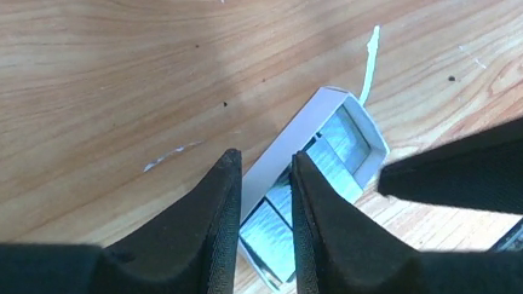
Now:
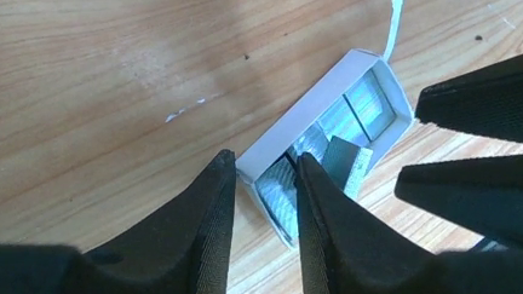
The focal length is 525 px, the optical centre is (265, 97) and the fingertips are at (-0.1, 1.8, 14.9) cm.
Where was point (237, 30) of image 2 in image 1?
[215, 78]
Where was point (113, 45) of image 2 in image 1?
[90, 96]
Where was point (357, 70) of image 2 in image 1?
[330, 106]
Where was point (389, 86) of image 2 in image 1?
[362, 121]
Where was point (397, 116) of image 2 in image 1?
[372, 149]
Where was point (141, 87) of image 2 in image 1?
[118, 137]
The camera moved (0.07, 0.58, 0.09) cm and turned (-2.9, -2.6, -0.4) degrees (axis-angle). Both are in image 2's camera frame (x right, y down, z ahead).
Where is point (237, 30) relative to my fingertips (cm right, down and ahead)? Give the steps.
Same point in image 1: (215, 78)
Lens distortion: small
With the camera's turn undone = (215, 78) rotated by (2.9, 2.6, 0.4) degrees = (239, 51)
Disparity in y = 51 - 30 = 21 px
Pixels from centre = 51 - 97 = -46 px
Depth = (focal length * move down - pixels from centre * move ahead) / disparity = (525 * 0.58 - (-46) * 0.09) / 21 = (304.5 - (-4.14)) / 21 = 308.64 / 21 = 14.7 cm
Right of the camera = (x - centre x) * depth / focal length = (237 - 265) * 14.7 / 525 = -0.8 cm
Down from the camera = (y - centre y) * depth / focal length = (30 - 97) * 14.7 / 525 = -1.9 cm
From the fingertips = (right, down, depth) - fingertips = (-0.8, -1.9, 14.7) - (-0.1, 1.8, 14.9) = (-0.7, -3.7, -0.2) cm
If I closed now, would that point be between the fingertips? no
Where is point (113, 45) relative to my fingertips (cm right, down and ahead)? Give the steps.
Same point in image 1: (90, 96)
Lens distortion: small
With the camera's turn undone = (90, 96) rotated by (2.9, 2.6, 0.4) degrees = (116, 68)
Disparity in y = 68 - 45 = 23 px
Pixels from centre = 68 - 97 = -29 px
Depth = (focal length * move down - pixels from centre * move ahead) / disparity = (525 * 0.58 - (-29) * 0.09) / 23 = (304.5 - (-2.61)) / 23 = 307.11 / 23 = 13.4 cm
Right of the camera = (x - centre x) * depth / focal length = (113 - 265) * 13.4 / 525 = -3.9 cm
Down from the camera = (y - centre y) * depth / focal length = (45 - 97) * 13.4 / 525 = -1.3 cm
From the fingertips = (right, down, depth) - fingertips = (-3.9, -1.3, 13.4) - (-0.1, 1.8, 14.9) = (-3.8, -3.1, -1.5) cm
If I closed now, would that point be between the fingertips? no
